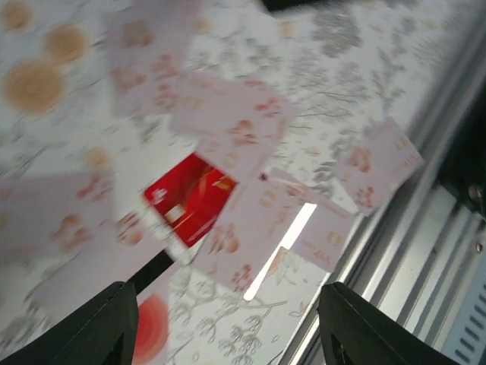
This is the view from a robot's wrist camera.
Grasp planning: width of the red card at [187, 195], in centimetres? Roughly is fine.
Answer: 6 centimetres
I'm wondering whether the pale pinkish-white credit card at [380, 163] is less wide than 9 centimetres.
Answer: yes
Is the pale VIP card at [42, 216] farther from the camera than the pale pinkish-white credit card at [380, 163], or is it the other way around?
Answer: the pale pinkish-white credit card
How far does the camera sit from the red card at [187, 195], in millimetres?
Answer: 249 millimetres
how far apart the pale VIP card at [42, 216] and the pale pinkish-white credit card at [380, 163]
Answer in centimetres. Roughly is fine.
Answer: 28 centimetres
